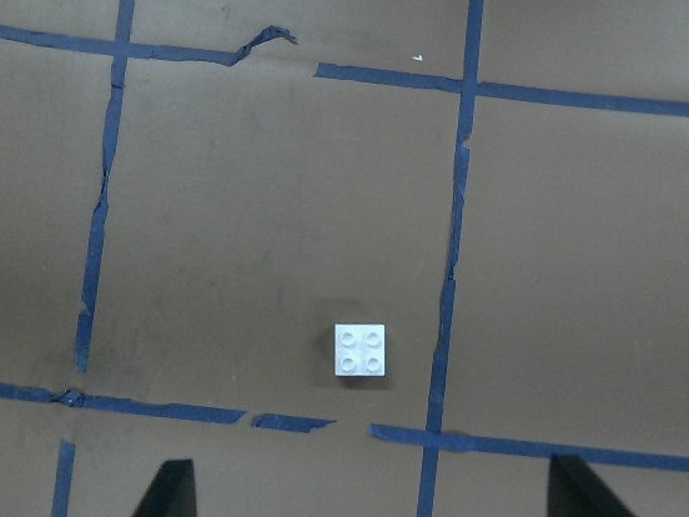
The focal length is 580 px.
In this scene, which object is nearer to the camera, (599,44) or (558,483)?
(558,483)

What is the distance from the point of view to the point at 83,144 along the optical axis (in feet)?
1.258

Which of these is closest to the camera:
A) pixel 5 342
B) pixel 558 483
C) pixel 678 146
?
pixel 558 483

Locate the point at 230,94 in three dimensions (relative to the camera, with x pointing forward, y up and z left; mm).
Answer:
(390, 111, 77)

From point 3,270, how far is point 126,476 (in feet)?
0.520

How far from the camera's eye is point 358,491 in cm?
37.6

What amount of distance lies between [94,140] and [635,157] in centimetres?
36.5

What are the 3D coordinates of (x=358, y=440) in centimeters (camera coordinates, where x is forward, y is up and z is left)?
(37.9, -11.9, -0.9)

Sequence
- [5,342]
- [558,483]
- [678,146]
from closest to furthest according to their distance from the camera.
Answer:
1. [558,483]
2. [5,342]
3. [678,146]

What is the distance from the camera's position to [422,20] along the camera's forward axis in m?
0.398

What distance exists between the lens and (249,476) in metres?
0.374

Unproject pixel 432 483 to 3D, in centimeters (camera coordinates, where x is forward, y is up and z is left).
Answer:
(37.9, -14.7, -5.7)

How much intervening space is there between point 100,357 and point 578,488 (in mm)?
325

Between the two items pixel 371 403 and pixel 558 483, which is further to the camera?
pixel 371 403

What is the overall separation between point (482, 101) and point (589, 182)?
3.57 inches

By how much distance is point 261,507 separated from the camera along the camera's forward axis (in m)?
0.373

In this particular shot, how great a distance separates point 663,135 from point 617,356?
0.153 m

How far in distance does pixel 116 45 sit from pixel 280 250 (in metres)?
0.178

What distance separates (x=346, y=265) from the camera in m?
0.386

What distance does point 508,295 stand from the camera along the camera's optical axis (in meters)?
0.389

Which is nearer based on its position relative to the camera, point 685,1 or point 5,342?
point 5,342

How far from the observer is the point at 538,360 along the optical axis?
38.7cm

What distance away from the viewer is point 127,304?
378 millimetres
